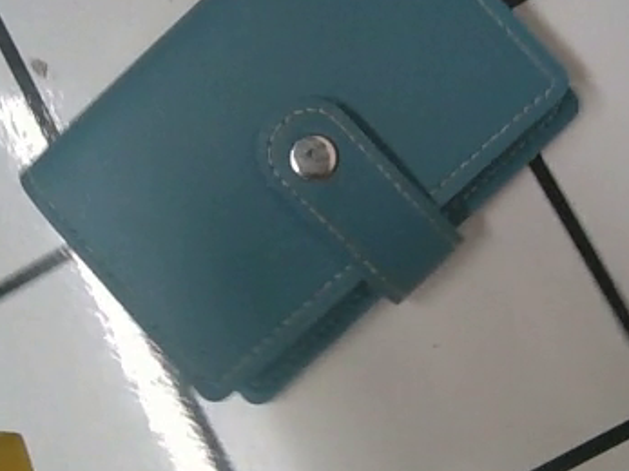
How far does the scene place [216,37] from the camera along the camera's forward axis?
0.521ft

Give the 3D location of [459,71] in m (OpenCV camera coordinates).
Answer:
(0.031, -0.035, 0.152)

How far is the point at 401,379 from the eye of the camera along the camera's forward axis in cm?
16.9

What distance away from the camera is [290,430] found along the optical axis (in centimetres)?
17.3

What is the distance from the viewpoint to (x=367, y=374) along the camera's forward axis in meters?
0.171

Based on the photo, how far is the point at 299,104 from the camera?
155 millimetres

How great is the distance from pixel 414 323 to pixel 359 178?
0.128 feet

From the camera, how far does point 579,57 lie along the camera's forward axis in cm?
16.3

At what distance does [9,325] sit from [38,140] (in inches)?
1.85

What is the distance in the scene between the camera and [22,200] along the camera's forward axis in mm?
183

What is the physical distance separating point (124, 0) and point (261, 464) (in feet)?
0.391

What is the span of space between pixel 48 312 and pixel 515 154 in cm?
12.0

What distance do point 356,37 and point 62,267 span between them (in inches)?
3.63

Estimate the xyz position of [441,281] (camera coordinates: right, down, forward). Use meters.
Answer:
(0.030, 0.011, 0.168)

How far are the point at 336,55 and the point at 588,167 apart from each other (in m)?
0.064

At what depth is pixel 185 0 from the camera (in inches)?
6.92

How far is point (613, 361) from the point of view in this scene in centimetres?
16.3

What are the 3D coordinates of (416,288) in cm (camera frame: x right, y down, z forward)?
(2.4, 1.2, 16.9)
